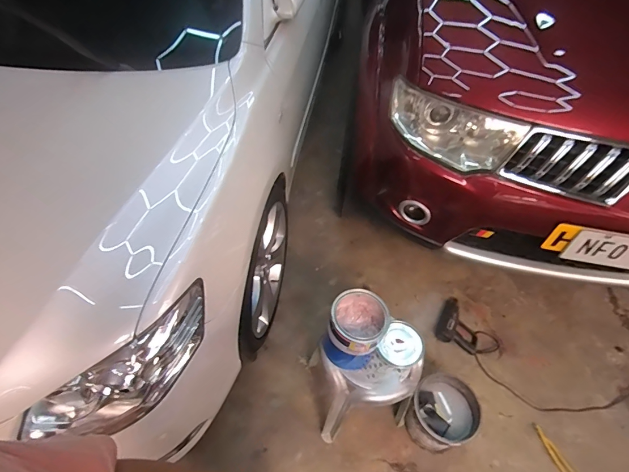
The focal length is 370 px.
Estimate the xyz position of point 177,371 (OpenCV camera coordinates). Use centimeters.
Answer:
(-34.4, 34.1, 93.5)

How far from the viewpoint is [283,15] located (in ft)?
4.821

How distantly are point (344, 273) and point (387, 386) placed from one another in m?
0.828

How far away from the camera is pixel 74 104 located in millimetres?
1189

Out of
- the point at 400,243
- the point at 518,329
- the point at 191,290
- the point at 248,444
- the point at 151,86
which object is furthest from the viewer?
the point at 400,243

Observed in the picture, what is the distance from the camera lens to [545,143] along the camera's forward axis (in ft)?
3.638

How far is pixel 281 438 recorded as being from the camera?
4.717ft

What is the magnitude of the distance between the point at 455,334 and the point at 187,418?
1.230 meters

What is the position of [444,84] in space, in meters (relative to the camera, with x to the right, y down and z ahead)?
(0.601, -0.698, 1.720)

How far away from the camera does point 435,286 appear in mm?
1940

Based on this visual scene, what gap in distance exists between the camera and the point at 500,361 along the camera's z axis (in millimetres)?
1682

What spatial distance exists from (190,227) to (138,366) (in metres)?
0.354

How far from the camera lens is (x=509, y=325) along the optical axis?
6.030 ft

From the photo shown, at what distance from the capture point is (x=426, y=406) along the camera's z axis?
1358mm

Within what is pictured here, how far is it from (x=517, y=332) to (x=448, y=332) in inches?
15.22

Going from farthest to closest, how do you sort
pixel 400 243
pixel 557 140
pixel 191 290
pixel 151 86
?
1. pixel 400 243
2. pixel 151 86
3. pixel 557 140
4. pixel 191 290

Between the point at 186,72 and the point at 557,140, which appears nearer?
the point at 557,140

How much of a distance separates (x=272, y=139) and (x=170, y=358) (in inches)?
32.85

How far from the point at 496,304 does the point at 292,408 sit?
3.765ft

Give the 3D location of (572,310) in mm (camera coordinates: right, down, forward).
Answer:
(1279, 367, 1848)

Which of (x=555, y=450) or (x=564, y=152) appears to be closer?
(x=564, y=152)

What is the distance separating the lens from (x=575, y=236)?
1.185 meters

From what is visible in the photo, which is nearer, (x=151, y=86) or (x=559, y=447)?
(x=151, y=86)
